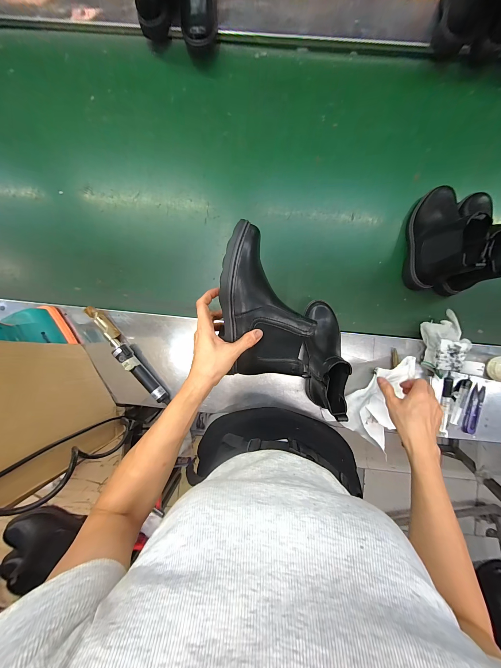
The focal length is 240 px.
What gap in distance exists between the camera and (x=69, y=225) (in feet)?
2.168

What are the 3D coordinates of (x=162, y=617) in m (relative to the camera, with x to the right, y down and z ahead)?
(-0.056, 0.180, 0.152)

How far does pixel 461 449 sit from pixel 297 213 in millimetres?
1581

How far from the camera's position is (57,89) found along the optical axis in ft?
2.213

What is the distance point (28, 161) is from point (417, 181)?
1.063 m

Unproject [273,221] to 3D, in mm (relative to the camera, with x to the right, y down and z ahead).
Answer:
(62, -298, 634)

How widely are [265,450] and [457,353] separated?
482 mm

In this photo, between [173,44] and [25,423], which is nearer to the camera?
[25,423]

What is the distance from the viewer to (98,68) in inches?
26.79

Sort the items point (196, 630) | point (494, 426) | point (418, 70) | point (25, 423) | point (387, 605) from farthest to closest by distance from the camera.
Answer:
point (418, 70), point (494, 426), point (25, 423), point (387, 605), point (196, 630)

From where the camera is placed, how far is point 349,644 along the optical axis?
147mm

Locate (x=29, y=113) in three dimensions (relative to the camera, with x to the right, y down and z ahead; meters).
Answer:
(-0.622, -0.621, 0.671)

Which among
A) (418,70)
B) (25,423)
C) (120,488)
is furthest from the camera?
(418,70)

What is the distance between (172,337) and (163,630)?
1.690 ft

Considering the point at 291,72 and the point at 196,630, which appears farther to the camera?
the point at 291,72

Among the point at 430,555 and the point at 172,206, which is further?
the point at 172,206

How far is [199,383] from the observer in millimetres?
316

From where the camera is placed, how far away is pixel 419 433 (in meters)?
0.373

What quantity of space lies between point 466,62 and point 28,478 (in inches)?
51.64

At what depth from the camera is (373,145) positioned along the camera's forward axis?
2.089ft

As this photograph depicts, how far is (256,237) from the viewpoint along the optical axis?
365mm

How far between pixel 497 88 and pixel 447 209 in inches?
17.43

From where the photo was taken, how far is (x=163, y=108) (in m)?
0.666
